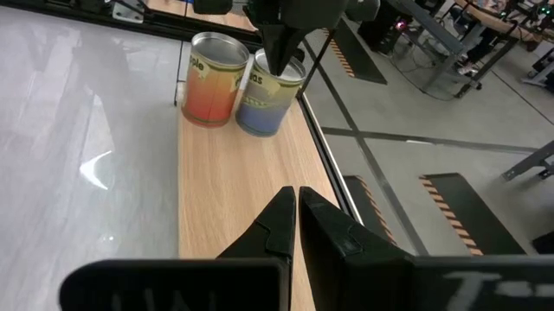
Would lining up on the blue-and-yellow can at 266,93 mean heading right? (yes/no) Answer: No.
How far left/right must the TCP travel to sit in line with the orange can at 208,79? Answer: Close to 85mm left.
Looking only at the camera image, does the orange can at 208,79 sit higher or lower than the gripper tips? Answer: In the camera image, the orange can at 208,79 appears higher than the gripper tips.
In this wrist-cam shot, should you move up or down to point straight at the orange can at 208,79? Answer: Up.
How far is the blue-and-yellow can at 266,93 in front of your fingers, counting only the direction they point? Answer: Still 253mm.
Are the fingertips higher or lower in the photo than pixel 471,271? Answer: In the photo, the fingertips appear higher than pixel 471,271.
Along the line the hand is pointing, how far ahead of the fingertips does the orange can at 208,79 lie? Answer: About 231mm, forward only.
